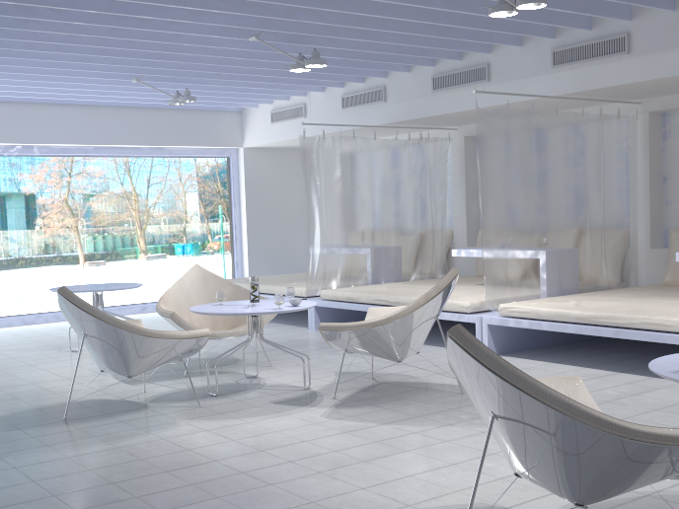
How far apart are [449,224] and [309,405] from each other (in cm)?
525

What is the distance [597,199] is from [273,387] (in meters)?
3.41

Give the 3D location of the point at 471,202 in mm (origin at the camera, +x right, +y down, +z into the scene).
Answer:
(1418, -557, 9520)

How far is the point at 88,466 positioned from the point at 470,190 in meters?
6.35

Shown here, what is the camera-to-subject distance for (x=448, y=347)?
2708 millimetres

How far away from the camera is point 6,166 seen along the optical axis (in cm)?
1106

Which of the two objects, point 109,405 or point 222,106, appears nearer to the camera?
point 109,405

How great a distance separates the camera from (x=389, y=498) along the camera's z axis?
3.38 metres

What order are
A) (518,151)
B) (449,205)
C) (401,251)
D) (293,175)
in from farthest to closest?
1. (293,175)
2. (449,205)
3. (401,251)
4. (518,151)

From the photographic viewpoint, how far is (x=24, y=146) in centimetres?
958

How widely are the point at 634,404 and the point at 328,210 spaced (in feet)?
13.8

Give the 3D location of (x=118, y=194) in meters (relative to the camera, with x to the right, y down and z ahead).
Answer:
(-3.05, -0.82, 11.99)

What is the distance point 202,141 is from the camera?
35.4ft

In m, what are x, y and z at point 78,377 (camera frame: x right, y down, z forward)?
(-1.89, 0.89, 6.23)

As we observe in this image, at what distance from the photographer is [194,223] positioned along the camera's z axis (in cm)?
1271

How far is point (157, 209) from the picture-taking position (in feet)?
40.5

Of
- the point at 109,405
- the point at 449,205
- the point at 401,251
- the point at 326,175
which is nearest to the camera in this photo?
the point at 109,405

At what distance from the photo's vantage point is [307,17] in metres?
6.13

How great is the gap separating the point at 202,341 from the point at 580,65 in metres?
3.88

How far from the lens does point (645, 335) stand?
551cm

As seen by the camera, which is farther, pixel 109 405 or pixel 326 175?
pixel 326 175

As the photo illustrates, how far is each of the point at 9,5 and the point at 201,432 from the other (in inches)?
121

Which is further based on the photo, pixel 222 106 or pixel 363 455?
pixel 222 106
